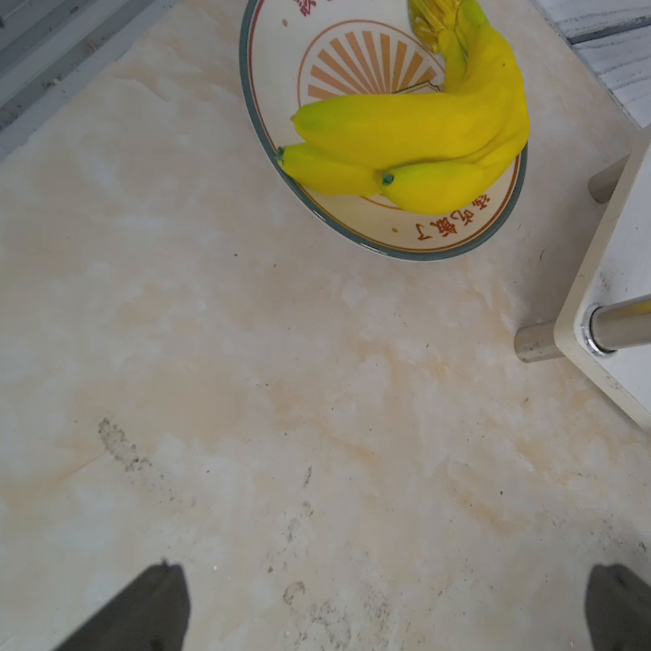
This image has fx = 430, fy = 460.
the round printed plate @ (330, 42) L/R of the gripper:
left
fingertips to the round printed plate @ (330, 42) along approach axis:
26 centimeters
